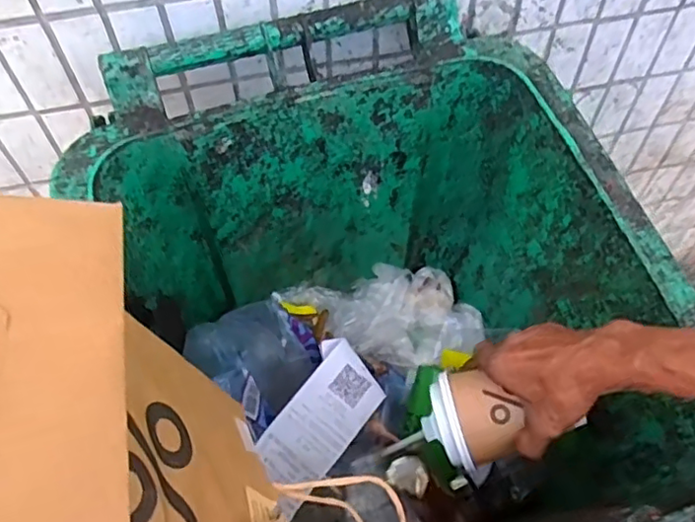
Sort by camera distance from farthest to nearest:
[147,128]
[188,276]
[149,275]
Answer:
[188,276]
[149,275]
[147,128]

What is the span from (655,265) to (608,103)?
0.40m

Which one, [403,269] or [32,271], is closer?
[32,271]

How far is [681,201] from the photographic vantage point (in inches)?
41.60

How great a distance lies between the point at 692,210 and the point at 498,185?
24.63 inches

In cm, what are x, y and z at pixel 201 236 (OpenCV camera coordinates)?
(-15.4, -2.6, 65.2)

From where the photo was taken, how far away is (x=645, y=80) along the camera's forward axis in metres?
0.77

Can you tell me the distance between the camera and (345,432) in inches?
26.85

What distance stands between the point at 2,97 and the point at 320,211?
330 mm

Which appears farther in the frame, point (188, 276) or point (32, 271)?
point (188, 276)

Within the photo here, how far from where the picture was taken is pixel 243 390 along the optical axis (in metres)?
0.65

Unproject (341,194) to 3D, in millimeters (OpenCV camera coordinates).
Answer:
(-6, -72, 672)

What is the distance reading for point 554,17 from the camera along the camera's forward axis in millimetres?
657

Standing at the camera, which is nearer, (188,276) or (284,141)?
(284,141)

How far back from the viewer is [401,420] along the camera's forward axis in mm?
700

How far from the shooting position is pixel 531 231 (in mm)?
618

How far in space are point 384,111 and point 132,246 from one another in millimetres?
268

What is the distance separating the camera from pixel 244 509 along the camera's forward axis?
0.35 metres

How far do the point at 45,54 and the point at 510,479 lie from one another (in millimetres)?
682

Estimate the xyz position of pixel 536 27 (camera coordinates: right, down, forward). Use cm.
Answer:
(20.3, -25.1, 66.3)

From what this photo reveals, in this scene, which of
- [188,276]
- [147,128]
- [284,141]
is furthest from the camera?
[188,276]

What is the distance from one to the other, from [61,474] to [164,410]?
11.8 centimetres

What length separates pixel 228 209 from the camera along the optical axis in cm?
61.8
